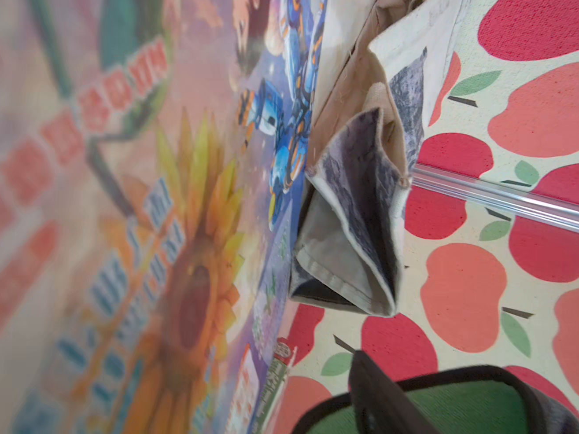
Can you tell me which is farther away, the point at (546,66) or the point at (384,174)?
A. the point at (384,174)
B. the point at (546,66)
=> B. the point at (546,66)
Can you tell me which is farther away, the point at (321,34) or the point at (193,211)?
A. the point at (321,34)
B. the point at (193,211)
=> A. the point at (321,34)
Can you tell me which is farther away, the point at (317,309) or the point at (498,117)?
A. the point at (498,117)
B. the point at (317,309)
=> B. the point at (317,309)
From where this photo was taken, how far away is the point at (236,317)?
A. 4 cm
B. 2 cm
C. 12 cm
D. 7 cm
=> C. 12 cm
